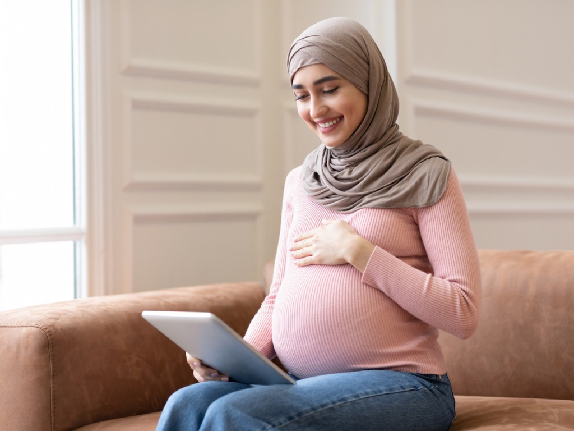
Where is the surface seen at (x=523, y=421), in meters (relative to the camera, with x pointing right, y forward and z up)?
(0.51, 1.41, -0.45)

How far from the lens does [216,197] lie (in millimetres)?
2484

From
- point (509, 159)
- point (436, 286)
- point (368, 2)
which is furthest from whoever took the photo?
point (509, 159)

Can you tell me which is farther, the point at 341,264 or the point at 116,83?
the point at 116,83

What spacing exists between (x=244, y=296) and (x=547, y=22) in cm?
247

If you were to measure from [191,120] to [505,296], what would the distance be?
1284mm

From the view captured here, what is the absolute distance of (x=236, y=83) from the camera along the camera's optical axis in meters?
2.55

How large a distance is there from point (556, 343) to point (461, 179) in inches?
52.7

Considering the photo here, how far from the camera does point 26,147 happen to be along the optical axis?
2.13 m

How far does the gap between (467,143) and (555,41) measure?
1.09m

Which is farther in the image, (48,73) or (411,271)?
(48,73)

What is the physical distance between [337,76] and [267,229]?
1321mm

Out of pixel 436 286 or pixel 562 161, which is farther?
pixel 562 161

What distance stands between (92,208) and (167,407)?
115cm

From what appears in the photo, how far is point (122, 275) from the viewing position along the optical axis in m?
2.25

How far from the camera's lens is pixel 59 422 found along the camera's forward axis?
1.50 m

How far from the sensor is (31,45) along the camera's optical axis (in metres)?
2.13

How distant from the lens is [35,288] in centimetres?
216

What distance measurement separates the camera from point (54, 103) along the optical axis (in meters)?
2.18

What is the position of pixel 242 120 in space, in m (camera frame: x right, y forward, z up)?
(-0.17, 2.56, 0.37)

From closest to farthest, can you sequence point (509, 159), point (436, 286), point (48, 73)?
point (436, 286)
point (48, 73)
point (509, 159)

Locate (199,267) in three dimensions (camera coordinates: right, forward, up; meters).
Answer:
(-0.33, 2.44, -0.20)

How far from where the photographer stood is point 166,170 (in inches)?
92.0
